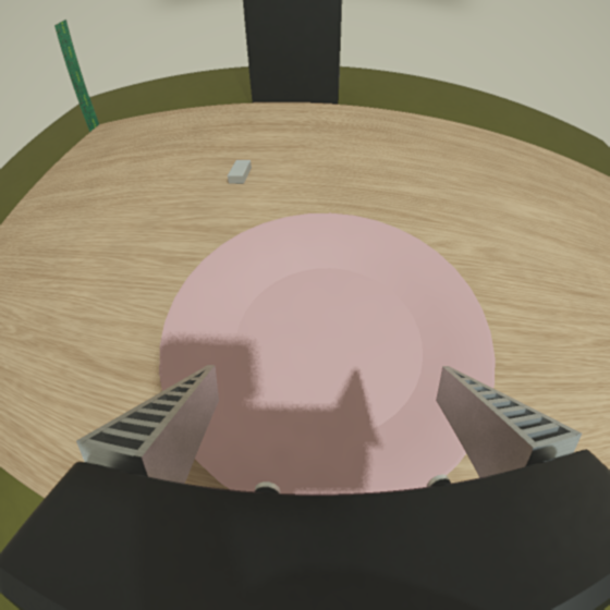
Who is nearer to the camera, the plate at pixel [327, 355] or the block at pixel [239, 172]?
Answer:
the plate
Who is nearer to the camera, the point at [154, 304] or the point at [258, 476]?
Answer:
the point at [258, 476]
Who is nearer to the camera, the point at [410, 316] or the point at [235, 224]?
Answer:
the point at [410, 316]
Estimate how far from the lens the point at [25, 313] is. (in inches)
Answer:
9.5 inches
how far away is the point at [373, 340] from the camera in this shot
(in inches)
Answer:
8.7 inches
Q: distance between the block at pixel [239, 172] and the plate at pixel [327, 355]? (in inches)
Answer:
9.4 inches
Say the depth of the point at [278, 318]. (in inches)
Answer:
9.2 inches
